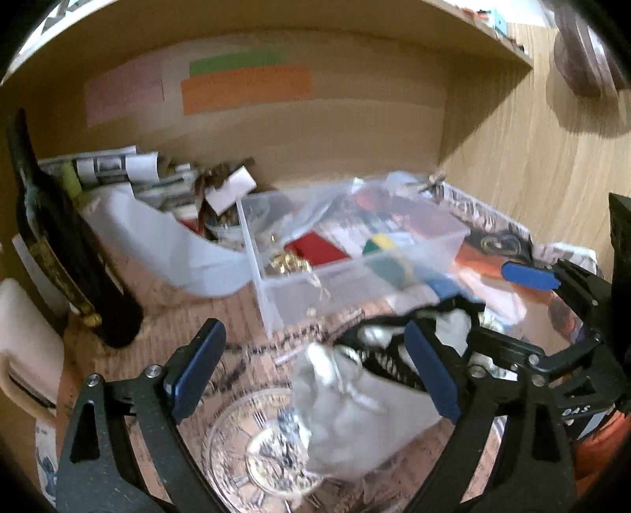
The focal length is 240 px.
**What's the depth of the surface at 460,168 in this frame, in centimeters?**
44

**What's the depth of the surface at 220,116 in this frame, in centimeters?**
31

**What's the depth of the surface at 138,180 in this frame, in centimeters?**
22

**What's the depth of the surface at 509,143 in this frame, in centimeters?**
30

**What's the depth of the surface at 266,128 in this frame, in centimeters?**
35

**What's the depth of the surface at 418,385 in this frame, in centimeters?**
13

